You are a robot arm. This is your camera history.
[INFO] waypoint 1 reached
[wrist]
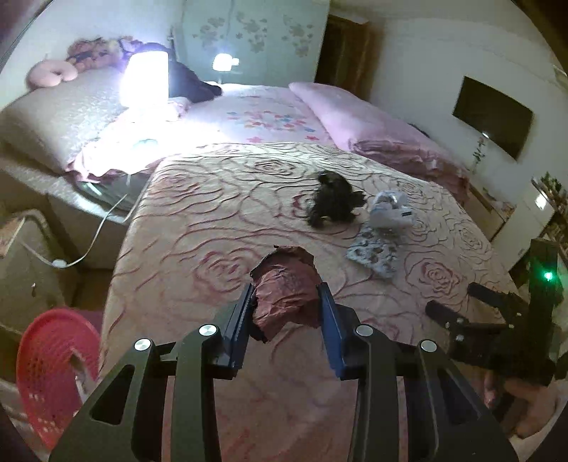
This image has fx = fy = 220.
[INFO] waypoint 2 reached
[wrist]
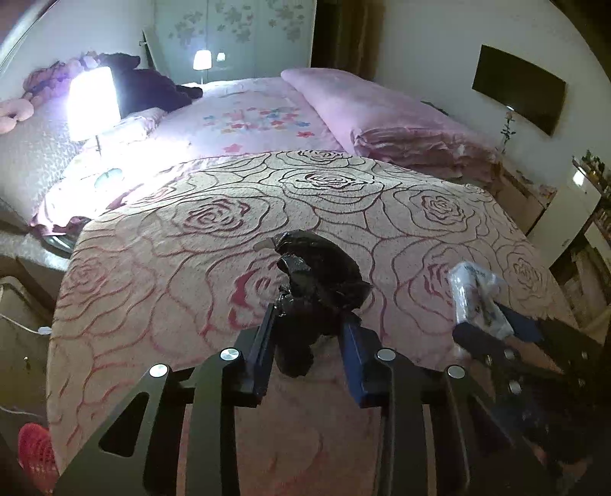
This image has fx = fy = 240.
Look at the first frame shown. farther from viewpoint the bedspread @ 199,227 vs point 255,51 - point 255,51
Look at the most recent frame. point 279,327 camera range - 4.3 inches
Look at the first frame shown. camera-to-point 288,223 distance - 9.2 inches
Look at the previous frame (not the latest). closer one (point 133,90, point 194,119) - point 133,90
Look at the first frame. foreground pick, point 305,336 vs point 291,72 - point 305,336
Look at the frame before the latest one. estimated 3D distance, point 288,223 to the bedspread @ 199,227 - 3.6 inches
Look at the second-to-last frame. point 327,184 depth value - 9.1 inches
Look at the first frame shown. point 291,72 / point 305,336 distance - 145.9 inches
